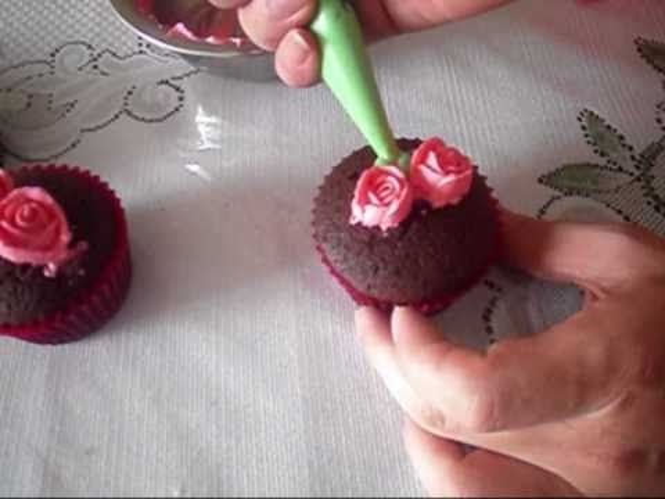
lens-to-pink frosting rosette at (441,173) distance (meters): 0.482
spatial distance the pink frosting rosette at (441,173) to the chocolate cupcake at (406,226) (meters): 0.023
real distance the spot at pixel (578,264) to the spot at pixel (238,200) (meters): 0.141
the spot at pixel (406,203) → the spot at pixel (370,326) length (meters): 0.049
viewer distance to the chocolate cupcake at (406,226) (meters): 0.486
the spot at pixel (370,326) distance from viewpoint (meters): 0.496
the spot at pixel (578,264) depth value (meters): 0.497
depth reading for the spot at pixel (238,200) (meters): 0.547
